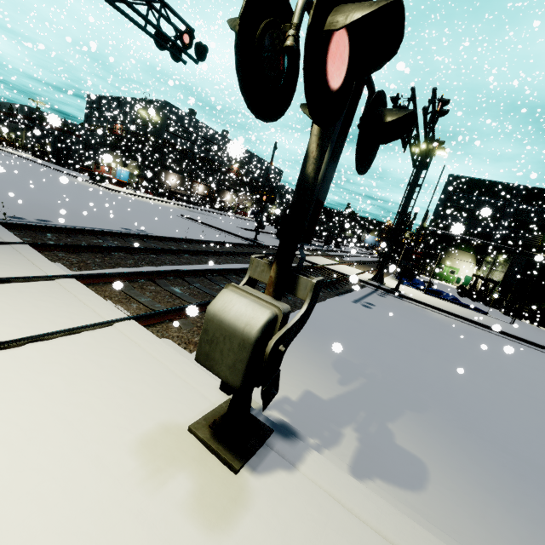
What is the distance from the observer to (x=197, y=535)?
6.67 feet

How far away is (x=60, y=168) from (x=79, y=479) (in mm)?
53915

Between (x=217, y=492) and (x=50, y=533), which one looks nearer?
(x=50, y=533)

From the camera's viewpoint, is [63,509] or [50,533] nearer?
[50,533]

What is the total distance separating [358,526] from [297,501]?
0.57 meters

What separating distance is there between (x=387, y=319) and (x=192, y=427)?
9619 mm

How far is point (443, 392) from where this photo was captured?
609 centimetres

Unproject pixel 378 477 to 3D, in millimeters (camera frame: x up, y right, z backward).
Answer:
(-2517, 1303, -3350)

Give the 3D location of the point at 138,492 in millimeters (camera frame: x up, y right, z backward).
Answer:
(-1772, -1080, -2193)

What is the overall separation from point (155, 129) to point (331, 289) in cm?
4703

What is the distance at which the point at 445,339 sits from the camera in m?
10.4

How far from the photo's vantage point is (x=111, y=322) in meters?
4.34

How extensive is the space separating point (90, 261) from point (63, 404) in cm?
574

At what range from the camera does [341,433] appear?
12.8 feet

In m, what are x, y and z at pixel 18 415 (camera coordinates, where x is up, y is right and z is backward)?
(-1.33, -2.36, -2.54)

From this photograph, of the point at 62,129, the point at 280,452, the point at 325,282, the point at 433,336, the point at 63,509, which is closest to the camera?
the point at 63,509

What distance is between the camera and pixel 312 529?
2.30 meters

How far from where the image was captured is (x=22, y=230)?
8.23 metres

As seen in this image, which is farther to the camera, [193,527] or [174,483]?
[174,483]

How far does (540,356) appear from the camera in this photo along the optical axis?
12203 millimetres

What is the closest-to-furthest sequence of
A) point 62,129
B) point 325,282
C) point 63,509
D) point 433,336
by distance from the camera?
1. point 63,509
2. point 433,336
3. point 325,282
4. point 62,129

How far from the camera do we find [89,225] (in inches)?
472

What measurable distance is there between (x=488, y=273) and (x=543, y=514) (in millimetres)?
35233
